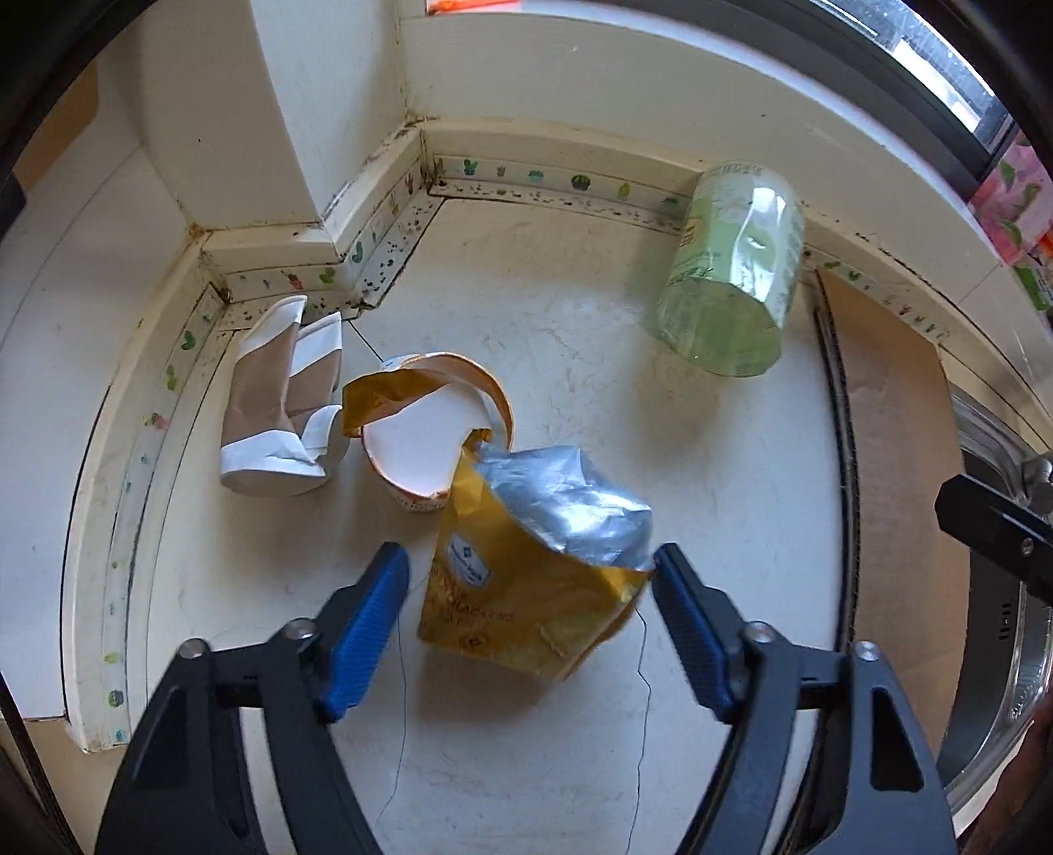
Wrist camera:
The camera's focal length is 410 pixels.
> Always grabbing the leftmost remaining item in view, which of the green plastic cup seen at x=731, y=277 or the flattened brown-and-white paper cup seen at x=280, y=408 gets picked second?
The green plastic cup.
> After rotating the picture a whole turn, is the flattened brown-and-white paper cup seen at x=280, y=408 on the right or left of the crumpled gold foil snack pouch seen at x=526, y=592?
Left.
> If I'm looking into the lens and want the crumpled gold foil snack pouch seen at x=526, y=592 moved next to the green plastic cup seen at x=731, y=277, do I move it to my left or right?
Left.
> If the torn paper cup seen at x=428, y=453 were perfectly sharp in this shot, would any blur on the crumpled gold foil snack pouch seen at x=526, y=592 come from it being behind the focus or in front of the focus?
In front of the focus.
